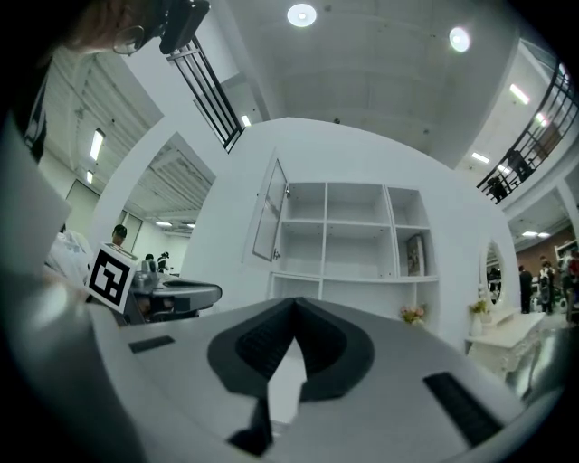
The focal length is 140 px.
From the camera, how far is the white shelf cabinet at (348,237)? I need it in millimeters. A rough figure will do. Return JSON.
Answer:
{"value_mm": 944}
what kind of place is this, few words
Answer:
Large white indoor hall, like a lab or showroom
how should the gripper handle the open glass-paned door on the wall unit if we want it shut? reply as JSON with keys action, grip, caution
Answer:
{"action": "swing it slowly around its hinges until it meets the frame", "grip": "push lightly on the frame near the free edge", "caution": "don't press on the pane or force the hinges"}
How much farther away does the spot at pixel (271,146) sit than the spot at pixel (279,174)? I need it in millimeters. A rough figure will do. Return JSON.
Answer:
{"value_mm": 855}
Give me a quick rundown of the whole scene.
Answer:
A wide fisheye view from a gripper, with its dark jaws in the foreground, facing a white wall with a mostly empty white shelving unit. Flowers and an arched mirror are off to the right, and a square black-and-white marker is on the left. Several people are in the background on both sides, under bright ceiling lights.
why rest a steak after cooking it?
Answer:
Resting lets the juices settle and thicken, so less runs out when you cut it.
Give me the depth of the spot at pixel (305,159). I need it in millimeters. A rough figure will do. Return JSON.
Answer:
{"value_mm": 1396}
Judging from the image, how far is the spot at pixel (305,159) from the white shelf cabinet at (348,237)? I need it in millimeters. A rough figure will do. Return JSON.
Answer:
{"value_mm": 984}
